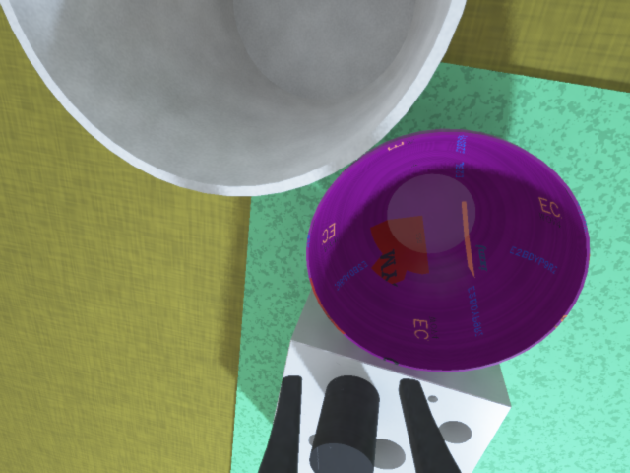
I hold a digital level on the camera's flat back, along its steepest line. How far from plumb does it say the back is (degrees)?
Roughly 62 deg
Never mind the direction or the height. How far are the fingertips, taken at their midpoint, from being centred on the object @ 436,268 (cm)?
Roughly 3 centimeters
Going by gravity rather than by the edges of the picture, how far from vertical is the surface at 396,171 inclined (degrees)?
Roughly 44 deg
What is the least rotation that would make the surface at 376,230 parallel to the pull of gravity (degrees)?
Roughly 47 deg
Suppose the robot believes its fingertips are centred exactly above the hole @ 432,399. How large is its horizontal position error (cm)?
Roughly 8 centimeters
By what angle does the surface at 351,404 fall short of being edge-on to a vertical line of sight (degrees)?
Roughly 0 deg
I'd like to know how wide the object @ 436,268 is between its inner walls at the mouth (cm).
Roughly 10 centimeters
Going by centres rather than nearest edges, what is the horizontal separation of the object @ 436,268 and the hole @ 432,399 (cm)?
Roughly 7 centimeters
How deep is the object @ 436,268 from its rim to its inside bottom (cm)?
Roughly 6 centimeters
